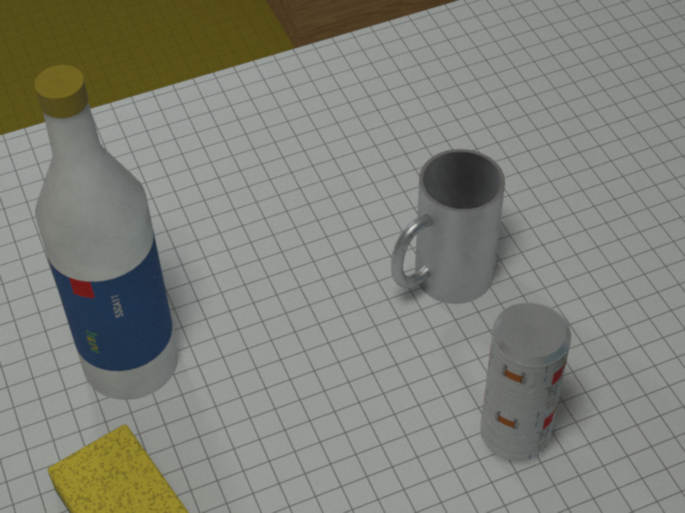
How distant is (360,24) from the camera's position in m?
2.309

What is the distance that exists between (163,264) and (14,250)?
131 millimetres

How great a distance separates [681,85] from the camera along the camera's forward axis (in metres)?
1.200

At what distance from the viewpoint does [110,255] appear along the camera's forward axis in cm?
85.4

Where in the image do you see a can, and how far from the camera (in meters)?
(524, 380), 0.860 meters

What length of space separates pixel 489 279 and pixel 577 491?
195mm

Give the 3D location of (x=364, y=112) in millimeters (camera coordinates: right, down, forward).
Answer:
(20, -135, 1184)

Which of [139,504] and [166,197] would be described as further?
[166,197]

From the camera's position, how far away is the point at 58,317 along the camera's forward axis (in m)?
1.039

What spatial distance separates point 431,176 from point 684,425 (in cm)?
27.3

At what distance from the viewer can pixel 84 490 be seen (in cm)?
90.4

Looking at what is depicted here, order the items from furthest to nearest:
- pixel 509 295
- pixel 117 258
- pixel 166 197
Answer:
pixel 166 197
pixel 509 295
pixel 117 258

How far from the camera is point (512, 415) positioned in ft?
2.941

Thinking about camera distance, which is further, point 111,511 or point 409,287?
point 409,287

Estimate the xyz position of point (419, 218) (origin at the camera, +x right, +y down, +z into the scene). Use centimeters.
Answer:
(5.9, -2.9, 96.9)

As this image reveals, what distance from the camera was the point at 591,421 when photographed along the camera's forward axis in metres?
0.968

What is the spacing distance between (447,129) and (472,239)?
0.216 m

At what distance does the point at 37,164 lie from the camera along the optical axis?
1.149 metres
